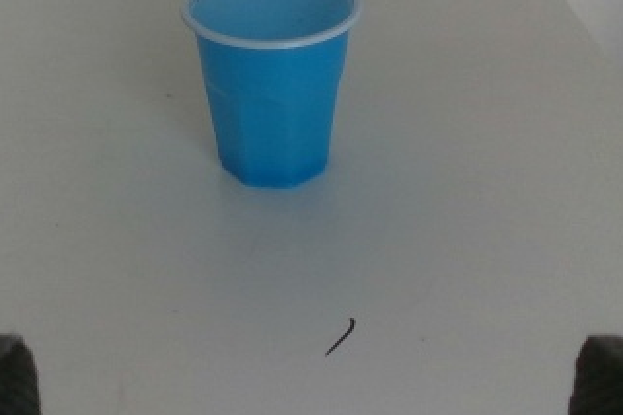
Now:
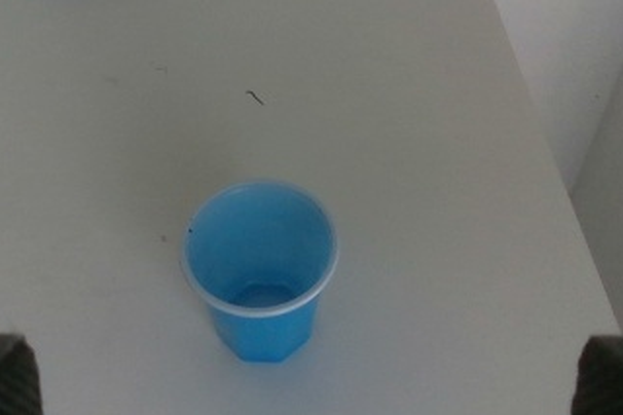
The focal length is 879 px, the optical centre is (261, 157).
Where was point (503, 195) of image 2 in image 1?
[547, 76]
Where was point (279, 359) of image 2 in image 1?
[289, 180]
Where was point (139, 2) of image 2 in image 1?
out of view
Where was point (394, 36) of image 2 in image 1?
out of view
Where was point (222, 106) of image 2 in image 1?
hidden
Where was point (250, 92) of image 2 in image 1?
hidden
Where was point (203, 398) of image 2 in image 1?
[197, 213]
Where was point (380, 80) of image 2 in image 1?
[412, 0]
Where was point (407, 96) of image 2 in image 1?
[441, 10]
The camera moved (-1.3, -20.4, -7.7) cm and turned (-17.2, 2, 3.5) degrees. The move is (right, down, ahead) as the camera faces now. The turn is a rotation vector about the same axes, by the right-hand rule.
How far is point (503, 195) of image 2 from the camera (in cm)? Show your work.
In image 1: (547, 76)
Lens distortion: small
Without the rotation = (547, 76) rotated by (17.2, -2, -3.5) degrees = (520, -222)
Parallax in y = -222 - 195 = -417 px
Pixels from centre = -222 - 157 = -379 px
Depth = (focal length * move down - pixels from centre * move ahead) / parallax = (879 * (-20.4) - (-379) * (-7.7)) / (-417) = (-17931.6 - 2918.3) / (-417) = -20849.9 / (-417) = 50.0 cm
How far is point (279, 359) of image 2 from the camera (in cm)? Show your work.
In image 1: (289, 180)
Lens distortion: small
Without the rotation = (289, 180) rotated by (17.2, -2, -3.5) degrees = (252, -91)
Parallax in y = -91 - 359 = -450 px
Pixels from centre = -91 - 157 = -248 px
Depth = (focal length * move down - pixels from centre * move ahead) / parallax = (879 * (-20.4) - (-248) * (-7.7)) / (-450) = (-17931.6 - 1909.6) / (-450) = -19841.2 / (-450) = 44.1 cm
